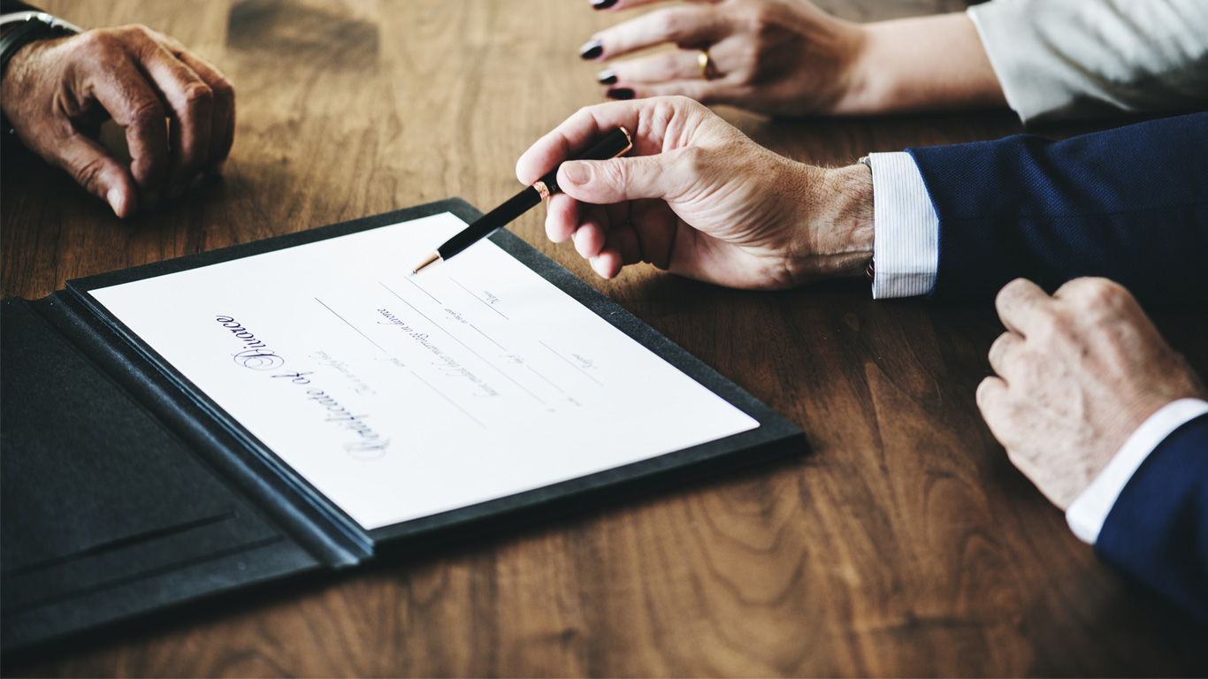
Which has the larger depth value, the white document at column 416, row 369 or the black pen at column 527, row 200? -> black pen
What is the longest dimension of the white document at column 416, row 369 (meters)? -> 0.286
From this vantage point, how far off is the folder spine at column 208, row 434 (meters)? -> 0.500
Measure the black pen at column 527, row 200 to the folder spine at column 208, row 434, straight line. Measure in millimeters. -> 200
